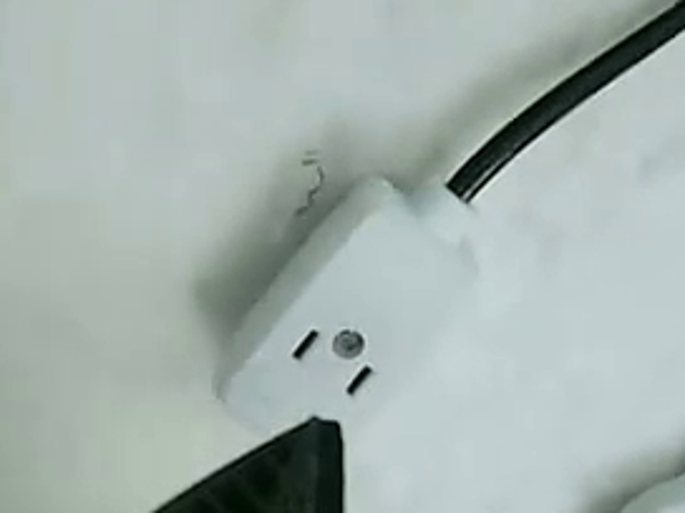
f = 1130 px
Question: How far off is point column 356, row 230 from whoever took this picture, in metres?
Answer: Approx. 0.20 metres

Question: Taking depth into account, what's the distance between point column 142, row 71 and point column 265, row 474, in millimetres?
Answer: Approx. 106 millimetres

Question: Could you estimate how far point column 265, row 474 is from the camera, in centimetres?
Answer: Approx. 12 centimetres

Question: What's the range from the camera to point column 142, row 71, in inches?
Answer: Approx. 8 inches

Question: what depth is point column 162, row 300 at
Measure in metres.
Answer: Approx. 0.22 metres

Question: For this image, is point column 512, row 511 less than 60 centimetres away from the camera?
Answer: Yes

